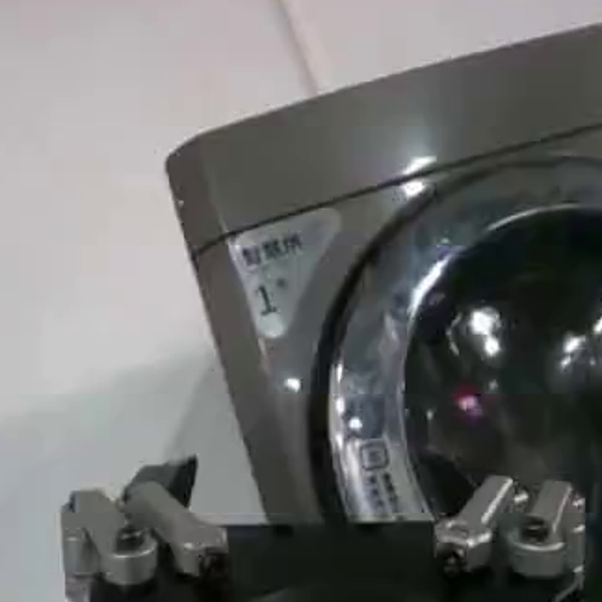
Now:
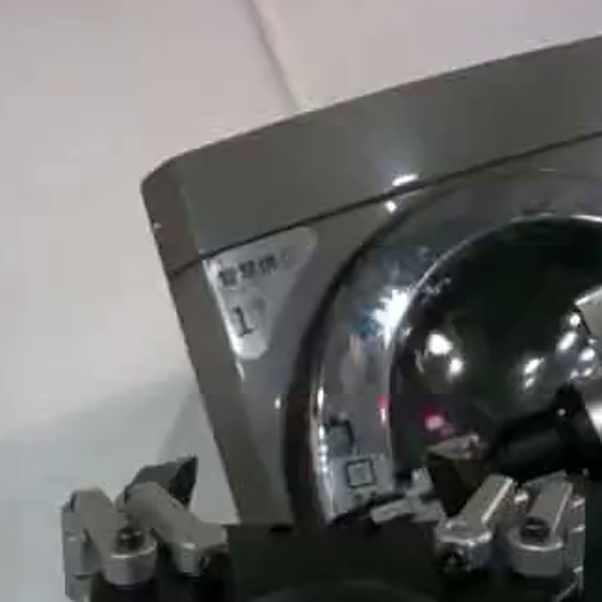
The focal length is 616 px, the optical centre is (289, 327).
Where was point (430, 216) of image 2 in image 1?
[456, 199]
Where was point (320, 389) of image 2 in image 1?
[339, 372]
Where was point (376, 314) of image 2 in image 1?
[399, 297]
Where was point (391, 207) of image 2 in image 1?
[416, 189]
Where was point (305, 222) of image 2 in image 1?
[330, 202]
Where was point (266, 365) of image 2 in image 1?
[289, 343]
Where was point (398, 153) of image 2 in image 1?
[424, 134]
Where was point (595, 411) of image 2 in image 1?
moved
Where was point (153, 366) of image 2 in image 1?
[172, 342]
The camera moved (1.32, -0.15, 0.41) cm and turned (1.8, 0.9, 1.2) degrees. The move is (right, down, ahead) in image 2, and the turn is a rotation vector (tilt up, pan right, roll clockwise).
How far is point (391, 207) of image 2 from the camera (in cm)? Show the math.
Match in image 1: (416, 189)
Lens distortion: small
Corrected for the turn = (416, 189) rotated by (-1.8, -0.9, -1.2) degrees = (402, 207)
Parallax in x = 402 - 391 = 11 px
Pixels from centre = 402 - 289 = 113 px
Depth = (focal length × move right - pixels from centre × move ahead) / parallax = (616 × 1.32 - 113 × 0.41) / 11 = (813.12 - 46.33) / 11 = 766.79 / 11 = 69.7 cm
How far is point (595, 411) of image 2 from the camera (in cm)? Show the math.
Match in image 1: it moved, so can't triangulate
Depth ≈ 40.0 cm
